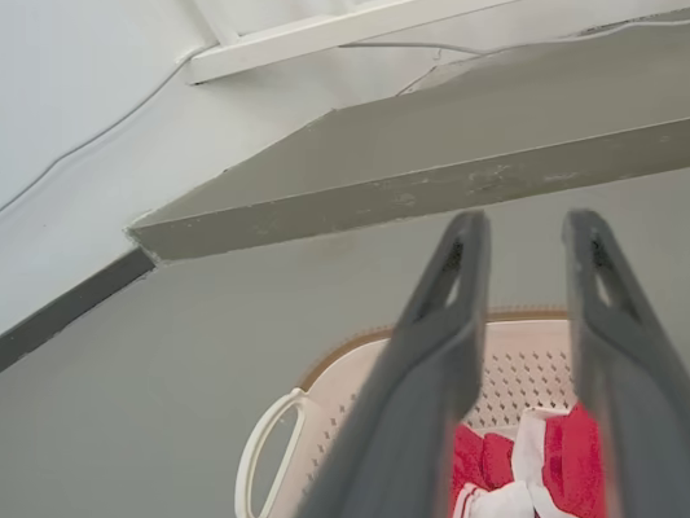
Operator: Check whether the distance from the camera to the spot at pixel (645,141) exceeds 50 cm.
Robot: Yes
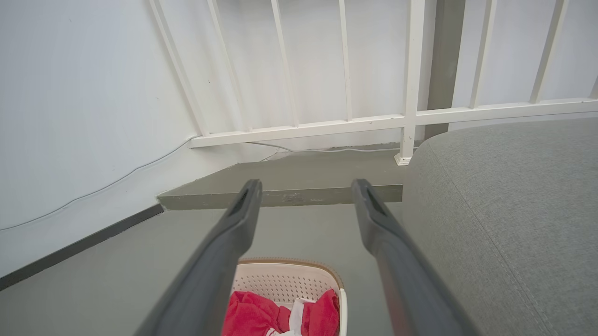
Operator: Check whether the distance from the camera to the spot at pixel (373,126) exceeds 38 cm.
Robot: Yes
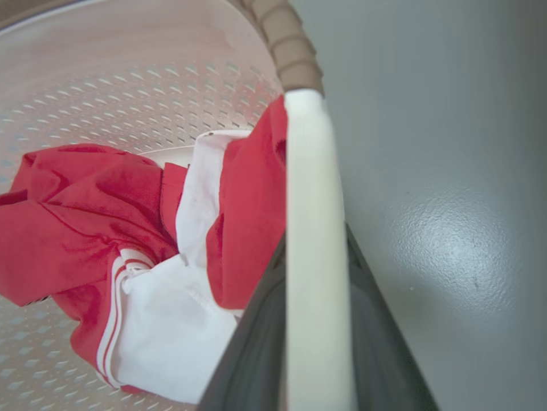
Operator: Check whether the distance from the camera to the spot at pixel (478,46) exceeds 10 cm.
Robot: Yes
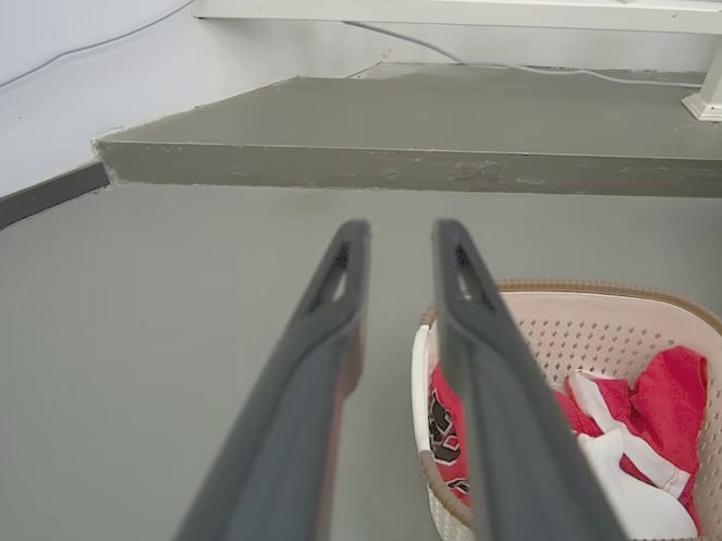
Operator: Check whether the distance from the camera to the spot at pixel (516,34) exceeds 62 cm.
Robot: Yes
